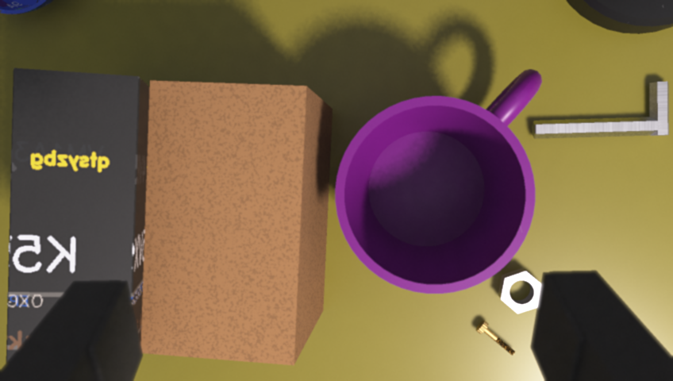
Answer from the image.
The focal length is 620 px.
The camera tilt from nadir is 6 deg.
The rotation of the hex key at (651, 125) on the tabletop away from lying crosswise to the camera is 1 deg.
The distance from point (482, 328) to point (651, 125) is 13 cm.
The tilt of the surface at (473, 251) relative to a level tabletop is 85 deg.
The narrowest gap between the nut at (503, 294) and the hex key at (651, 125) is 7 cm.
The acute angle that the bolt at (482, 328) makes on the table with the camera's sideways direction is 40 deg.
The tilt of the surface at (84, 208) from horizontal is 16 deg.
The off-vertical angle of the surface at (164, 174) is 90 deg.
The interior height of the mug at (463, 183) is 7 cm.
